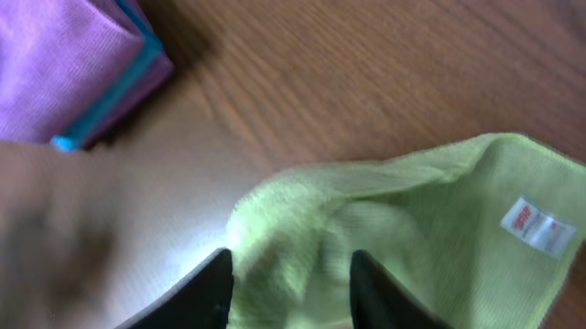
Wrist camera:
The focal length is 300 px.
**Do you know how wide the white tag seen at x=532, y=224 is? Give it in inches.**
0.9 inches

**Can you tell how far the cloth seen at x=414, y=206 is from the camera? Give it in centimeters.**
19.2 centimeters

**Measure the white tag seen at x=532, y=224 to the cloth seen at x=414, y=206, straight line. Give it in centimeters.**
7.1 centimeters

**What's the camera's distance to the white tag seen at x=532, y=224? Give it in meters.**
0.182 meters

